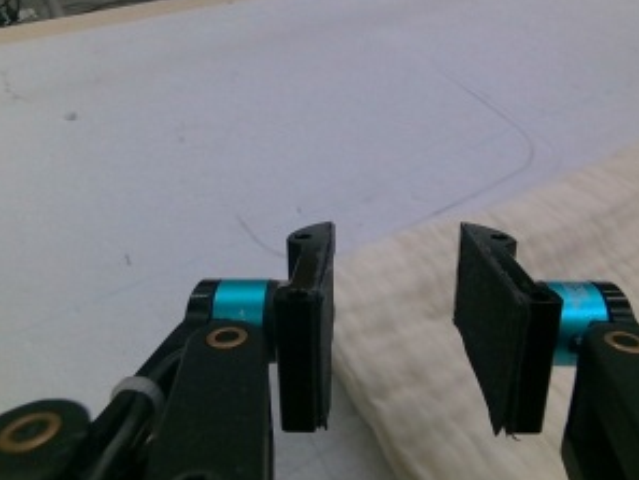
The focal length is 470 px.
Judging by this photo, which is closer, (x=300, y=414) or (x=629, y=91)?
(x=300, y=414)

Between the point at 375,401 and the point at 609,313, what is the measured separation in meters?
0.076

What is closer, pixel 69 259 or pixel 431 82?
pixel 69 259

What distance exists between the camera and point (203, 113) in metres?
0.233

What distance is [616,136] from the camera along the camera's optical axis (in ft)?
0.733

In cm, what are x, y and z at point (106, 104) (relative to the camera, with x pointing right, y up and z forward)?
(-10.4, 6.7, 23.7)

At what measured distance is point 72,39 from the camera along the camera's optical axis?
0.924ft

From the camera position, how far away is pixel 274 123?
22.7cm

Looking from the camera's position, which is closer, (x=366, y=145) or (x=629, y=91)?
(x=366, y=145)

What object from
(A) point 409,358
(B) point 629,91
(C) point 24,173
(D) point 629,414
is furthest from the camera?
(B) point 629,91

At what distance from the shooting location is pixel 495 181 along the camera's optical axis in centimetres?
20.0

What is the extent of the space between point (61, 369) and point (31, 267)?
0.148 feet

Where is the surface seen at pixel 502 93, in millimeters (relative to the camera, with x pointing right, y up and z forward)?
(100, 80, 248)

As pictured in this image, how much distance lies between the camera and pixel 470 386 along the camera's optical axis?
13.8cm

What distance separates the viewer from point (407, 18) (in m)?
0.308

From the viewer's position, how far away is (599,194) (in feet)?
0.639

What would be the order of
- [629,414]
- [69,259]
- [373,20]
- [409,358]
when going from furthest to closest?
[373,20], [69,259], [409,358], [629,414]

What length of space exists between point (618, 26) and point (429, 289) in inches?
10.91

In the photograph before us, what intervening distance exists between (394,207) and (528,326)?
0.120 m

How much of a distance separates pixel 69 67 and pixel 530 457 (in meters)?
0.281

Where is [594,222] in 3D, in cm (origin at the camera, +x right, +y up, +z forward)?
(11.3, 0.7, 18.4)

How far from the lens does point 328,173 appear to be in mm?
203

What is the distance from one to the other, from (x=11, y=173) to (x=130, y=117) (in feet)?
0.183
